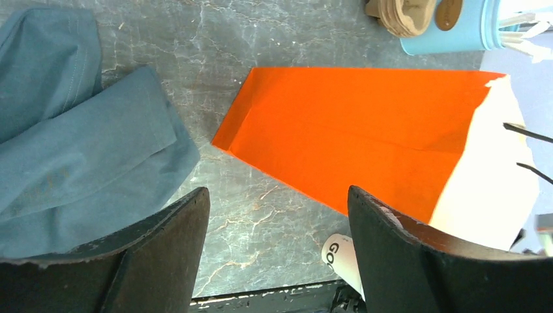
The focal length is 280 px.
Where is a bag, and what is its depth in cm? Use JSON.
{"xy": [365, 130], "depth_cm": 19.8}
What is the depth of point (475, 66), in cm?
77.1
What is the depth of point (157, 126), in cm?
29.1
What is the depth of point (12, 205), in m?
0.22
